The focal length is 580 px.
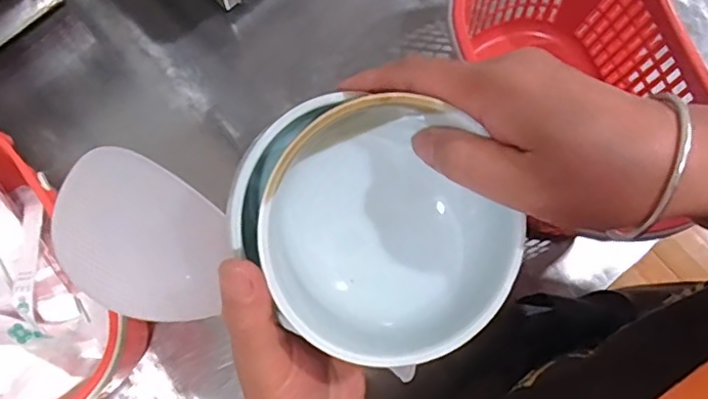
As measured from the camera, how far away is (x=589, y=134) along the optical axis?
21.3 cm

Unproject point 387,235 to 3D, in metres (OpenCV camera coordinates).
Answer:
(0.016, 0.017, 0.277)

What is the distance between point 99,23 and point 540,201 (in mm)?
510

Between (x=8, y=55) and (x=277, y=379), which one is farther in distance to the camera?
(x=8, y=55)

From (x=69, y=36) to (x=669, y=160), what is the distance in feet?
1.814

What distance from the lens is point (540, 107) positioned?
218 millimetres

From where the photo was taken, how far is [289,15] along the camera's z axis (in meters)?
0.599

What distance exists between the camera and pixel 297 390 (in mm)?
257

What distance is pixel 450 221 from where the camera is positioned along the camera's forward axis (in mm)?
278

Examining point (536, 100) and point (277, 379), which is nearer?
point (536, 100)

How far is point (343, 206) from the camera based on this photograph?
0.896 ft

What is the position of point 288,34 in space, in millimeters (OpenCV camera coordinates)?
(-69, -173, 605)

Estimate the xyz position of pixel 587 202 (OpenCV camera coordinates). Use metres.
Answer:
(0.088, 0.001, 0.219)

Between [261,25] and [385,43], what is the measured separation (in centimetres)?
13.1

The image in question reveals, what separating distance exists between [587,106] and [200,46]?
1.549ft

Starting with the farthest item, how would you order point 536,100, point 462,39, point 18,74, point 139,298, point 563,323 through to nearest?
point 18,74
point 462,39
point 563,323
point 139,298
point 536,100

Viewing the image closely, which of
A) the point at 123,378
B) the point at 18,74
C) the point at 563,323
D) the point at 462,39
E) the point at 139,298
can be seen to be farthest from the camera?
the point at 18,74

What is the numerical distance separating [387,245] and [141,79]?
0.411 m

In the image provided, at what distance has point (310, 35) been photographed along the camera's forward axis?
0.604m

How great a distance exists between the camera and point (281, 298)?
0.233 m

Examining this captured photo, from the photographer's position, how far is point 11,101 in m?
0.544

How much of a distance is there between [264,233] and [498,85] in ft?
0.357

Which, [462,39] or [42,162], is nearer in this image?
[462,39]
